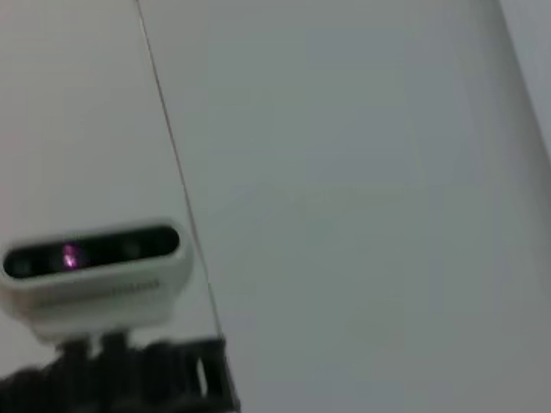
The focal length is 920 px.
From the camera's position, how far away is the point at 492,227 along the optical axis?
966 millimetres

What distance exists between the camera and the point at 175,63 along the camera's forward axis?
956 millimetres

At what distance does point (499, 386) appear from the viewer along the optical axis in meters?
0.933

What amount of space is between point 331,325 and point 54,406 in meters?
0.496

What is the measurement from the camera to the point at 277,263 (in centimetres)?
93.3

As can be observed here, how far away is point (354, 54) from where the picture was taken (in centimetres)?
98.1

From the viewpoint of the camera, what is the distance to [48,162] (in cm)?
92.3

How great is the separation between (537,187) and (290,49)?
29.9 cm

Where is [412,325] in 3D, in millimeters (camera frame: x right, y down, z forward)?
(140, 121, 937)

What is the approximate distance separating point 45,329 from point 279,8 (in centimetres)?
58.1

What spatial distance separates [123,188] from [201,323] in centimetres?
15.4

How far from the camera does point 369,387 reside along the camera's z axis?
0.919m

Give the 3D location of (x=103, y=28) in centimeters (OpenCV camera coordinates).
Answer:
(-17.2, -17.8, 95.3)

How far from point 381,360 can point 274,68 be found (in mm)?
320

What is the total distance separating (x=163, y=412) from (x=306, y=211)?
49.8cm

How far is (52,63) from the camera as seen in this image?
941 mm

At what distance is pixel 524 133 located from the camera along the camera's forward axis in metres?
0.988

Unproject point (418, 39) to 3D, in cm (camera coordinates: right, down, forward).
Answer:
(15.2, -17.8, 99.1)
